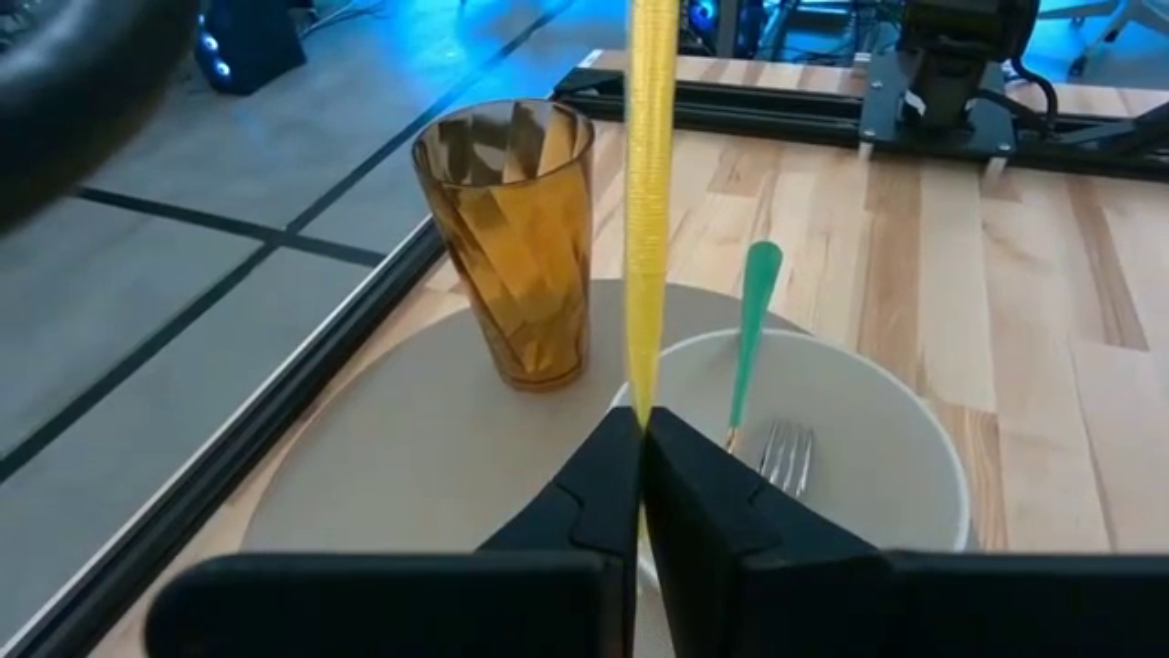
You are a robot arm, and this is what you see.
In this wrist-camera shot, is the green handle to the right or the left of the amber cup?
Right.
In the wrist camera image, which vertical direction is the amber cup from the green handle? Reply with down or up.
Up.
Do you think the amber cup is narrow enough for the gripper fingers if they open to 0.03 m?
No.
